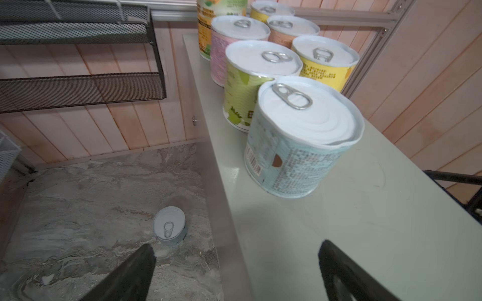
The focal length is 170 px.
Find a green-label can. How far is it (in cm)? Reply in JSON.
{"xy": [240, 86], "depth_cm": 15.5}
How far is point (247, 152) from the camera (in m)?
0.152
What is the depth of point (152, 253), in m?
0.093
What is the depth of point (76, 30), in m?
0.263
